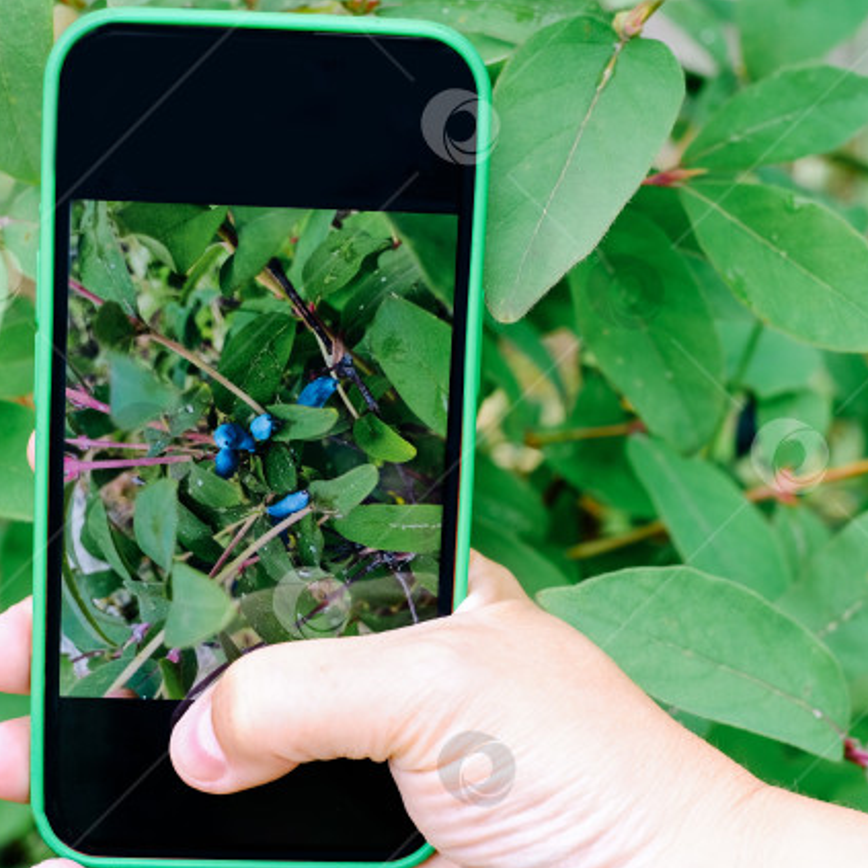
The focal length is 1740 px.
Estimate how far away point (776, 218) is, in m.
0.313
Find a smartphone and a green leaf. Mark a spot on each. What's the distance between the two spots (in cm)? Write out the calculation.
Smartphone: at (247, 405), depth ~ 31.8 cm
Green leaf: at (569, 150), depth ~ 27.9 cm
Difference across the image ~ 6.8 cm
Depth difference = 31.8 - 27.9 = 3.9 cm
Total distance = sqrt(difference across the image**2 + depth difference**2) = sqrt(6.8**2 + 3.9**2) = 7.8 cm
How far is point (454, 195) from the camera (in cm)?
30.8
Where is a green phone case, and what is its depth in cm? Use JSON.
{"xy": [44, 378], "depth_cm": 31.8}
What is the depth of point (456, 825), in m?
0.321
